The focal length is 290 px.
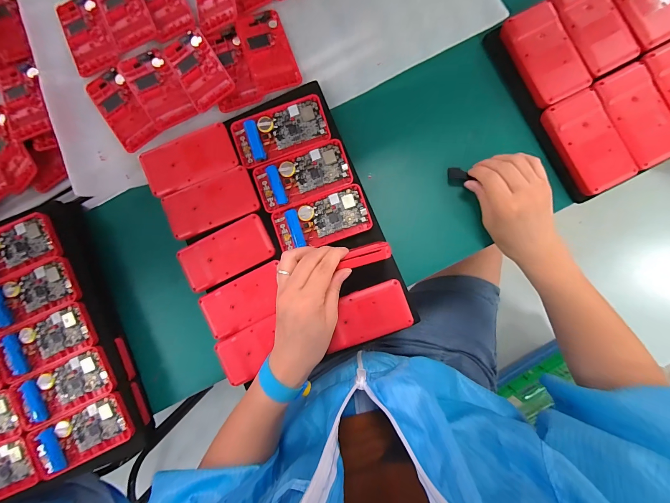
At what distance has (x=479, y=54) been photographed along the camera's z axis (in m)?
0.37

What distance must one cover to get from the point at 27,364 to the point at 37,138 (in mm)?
293

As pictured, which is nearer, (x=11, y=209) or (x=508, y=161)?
(x=508, y=161)

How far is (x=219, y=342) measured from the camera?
37.4cm

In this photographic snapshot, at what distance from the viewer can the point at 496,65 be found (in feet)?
1.23

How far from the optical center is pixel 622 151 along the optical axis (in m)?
0.35

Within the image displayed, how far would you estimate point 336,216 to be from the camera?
38.1 cm

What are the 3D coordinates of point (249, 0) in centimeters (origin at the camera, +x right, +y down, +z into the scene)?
(-11.6, -34.2, 39.8)

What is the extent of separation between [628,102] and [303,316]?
45.8 cm

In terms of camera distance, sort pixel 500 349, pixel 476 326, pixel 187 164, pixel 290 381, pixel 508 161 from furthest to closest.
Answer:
pixel 500 349 > pixel 476 326 > pixel 187 164 > pixel 508 161 > pixel 290 381

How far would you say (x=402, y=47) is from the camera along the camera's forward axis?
37.7 centimetres

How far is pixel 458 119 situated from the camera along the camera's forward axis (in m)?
0.39

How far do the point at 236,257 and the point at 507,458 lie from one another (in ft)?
1.13

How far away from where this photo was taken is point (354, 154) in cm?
39.4

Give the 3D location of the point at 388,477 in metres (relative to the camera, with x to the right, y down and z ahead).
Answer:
(0.049, 0.205, 0.266)

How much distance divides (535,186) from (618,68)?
195 mm

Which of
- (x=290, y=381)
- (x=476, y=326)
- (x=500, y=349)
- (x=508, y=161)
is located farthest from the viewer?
(x=500, y=349)

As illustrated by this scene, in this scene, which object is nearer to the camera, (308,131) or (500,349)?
(308,131)

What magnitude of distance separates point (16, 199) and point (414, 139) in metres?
0.56

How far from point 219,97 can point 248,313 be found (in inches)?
11.36

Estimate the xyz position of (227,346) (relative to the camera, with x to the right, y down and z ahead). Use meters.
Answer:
(-0.137, 0.121, 0.373)

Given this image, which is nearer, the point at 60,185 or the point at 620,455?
the point at 620,455

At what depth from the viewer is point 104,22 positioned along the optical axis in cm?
41.3
